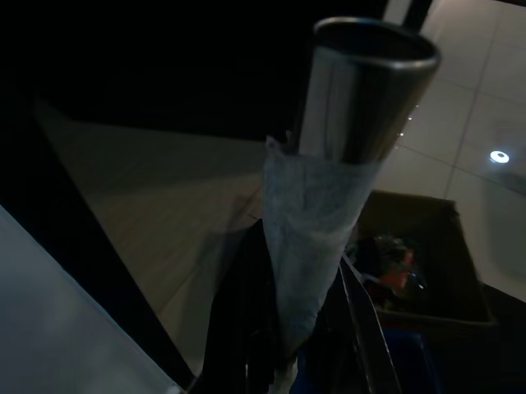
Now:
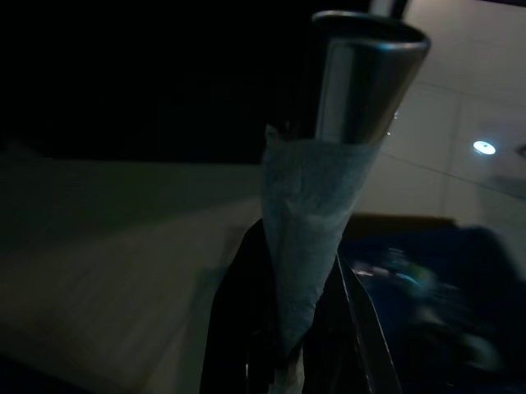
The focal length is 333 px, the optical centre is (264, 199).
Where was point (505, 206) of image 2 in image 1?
[508, 201]
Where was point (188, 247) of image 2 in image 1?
[198, 212]
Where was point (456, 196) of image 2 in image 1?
[460, 187]
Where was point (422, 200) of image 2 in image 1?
[426, 188]
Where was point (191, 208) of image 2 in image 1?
[203, 177]
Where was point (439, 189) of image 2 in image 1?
[444, 179]
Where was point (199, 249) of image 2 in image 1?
[208, 214]
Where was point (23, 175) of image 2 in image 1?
[47, 133]
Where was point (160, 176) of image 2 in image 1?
[176, 144]
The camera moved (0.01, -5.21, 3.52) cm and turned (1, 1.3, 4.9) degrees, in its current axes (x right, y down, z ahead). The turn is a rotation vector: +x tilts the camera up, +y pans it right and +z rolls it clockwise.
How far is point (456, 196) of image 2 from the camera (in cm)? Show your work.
Match in image 1: (460, 187)
Lens distortion: small
Without the rotation = (460, 187) rotated by (-1, -1.3, -4.9) degrees = (448, 177)
Parallax in y = 177 - 196 = -19 px
Pixels from centre = 177 - 199 = -22 px
Depth = (focal length * move down - pixels from centre * move ahead) / parallax = (333 * (-5.21) - (-22) * 3.52) / (-19) = (-1734.93 - (-77.44)) / (-19) = -1657.49 / (-19) = 87.2 cm
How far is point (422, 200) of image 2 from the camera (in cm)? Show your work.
Match in image 1: (426, 188)
Lens distortion: small
Without the rotation = (426, 188) rotated by (-1, -1.3, -4.9) degrees = (415, 181)
Parallax in y = 181 - 200 = -19 px
Pixels from centre = 181 - 199 = -18 px
Depth = (focal length * move down - pixels from centre * move ahead) / parallax = (333 * (-5.21) - (-18) * 3.52) / (-19) = (-1734.93 - (-63.36)) / (-19) = -1671.57 / (-19) = 88.0 cm
